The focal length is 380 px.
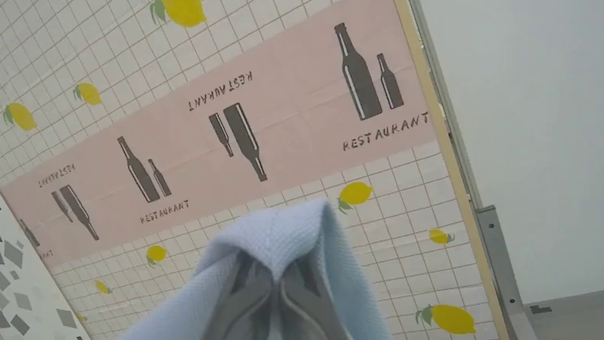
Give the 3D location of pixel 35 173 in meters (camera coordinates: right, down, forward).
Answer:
(-0.784, 0.006, 1.047)

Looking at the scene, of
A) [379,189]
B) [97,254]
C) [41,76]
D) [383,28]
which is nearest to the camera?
[383,28]

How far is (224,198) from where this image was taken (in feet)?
3.024

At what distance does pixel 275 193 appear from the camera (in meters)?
0.885

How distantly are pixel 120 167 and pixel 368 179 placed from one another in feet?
2.075

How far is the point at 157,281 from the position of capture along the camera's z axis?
106.2cm

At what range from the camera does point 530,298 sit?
1002 millimetres

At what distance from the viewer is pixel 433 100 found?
75.1cm

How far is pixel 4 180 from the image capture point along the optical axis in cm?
108.9

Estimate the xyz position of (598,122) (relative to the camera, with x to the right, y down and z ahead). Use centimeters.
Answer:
(62.4, -9.7, 85.8)

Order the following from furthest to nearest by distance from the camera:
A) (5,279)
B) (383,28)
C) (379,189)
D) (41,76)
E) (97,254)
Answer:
(5,279) > (97,254) > (41,76) > (379,189) > (383,28)

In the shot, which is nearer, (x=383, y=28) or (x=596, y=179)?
(x=383, y=28)

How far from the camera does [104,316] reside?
117.2 cm

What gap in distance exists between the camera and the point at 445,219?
2.641 feet

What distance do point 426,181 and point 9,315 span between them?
1574mm

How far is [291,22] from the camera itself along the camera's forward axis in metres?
0.769

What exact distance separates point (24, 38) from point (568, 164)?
1330 millimetres

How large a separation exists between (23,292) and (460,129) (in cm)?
151.0

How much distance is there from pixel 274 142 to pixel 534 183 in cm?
60.4

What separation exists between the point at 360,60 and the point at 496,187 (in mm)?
468

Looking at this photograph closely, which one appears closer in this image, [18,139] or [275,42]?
[275,42]

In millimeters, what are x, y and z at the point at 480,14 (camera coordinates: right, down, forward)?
(372, -323, 853)

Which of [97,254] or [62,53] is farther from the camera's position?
[97,254]
